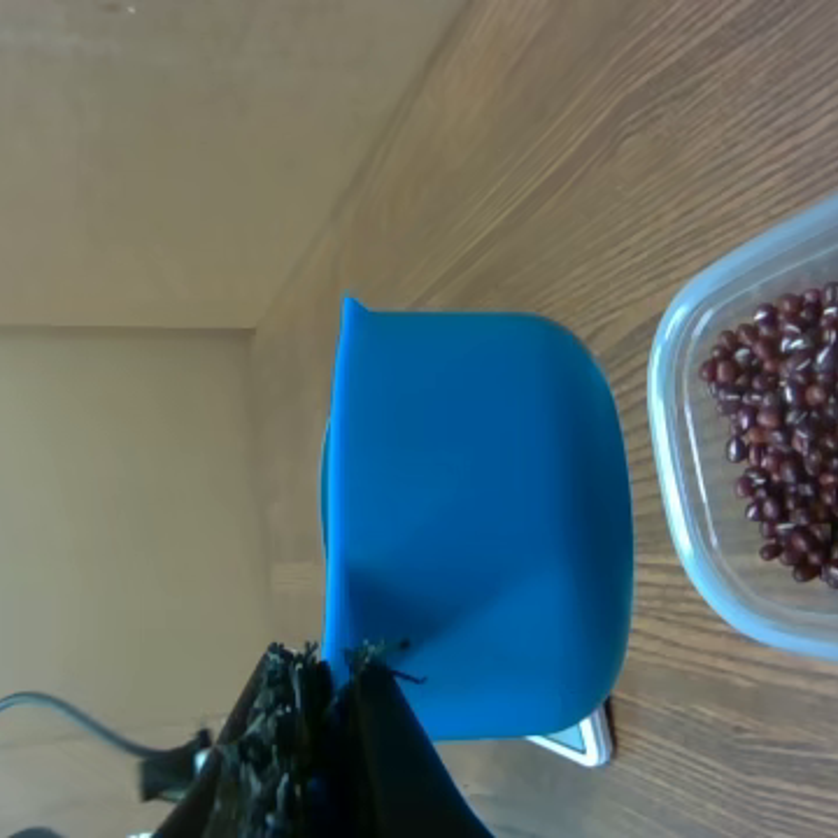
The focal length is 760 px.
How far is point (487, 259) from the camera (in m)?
0.502
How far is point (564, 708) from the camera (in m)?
0.105
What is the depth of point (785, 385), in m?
0.230
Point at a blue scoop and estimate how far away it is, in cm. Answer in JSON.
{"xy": [476, 466], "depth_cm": 10.3}
